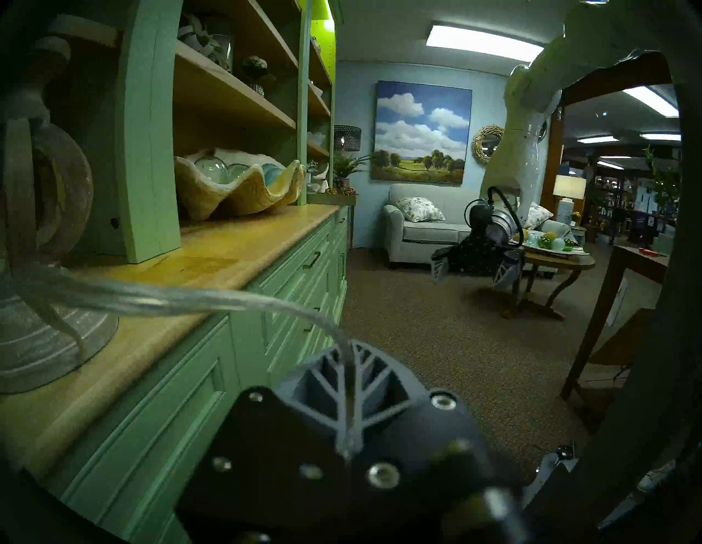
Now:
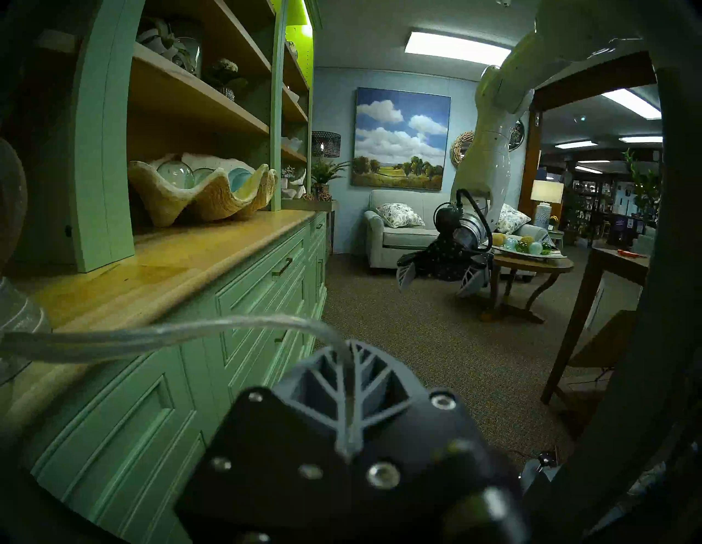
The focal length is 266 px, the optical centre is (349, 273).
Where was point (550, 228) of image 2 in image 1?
[572, 224]
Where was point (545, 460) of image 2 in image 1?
[563, 454]
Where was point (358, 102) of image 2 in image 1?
[379, 95]
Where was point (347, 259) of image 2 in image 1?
[366, 253]
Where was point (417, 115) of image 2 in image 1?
[438, 108]
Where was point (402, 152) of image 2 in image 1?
[422, 145]
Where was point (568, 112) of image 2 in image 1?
[590, 107]
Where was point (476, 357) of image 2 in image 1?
[497, 352]
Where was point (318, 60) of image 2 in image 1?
[340, 54]
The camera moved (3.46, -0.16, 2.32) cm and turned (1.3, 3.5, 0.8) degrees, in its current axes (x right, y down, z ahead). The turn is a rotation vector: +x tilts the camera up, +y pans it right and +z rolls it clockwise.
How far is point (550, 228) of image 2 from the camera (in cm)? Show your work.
In image 1: (572, 224)
Lens distortion: too large to triangulate
Depth ≈ 282.6 cm
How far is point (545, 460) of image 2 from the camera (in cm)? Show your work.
In image 1: (563, 454)
Lens distortion: too large to triangulate
Depth ≈ 70.5 cm
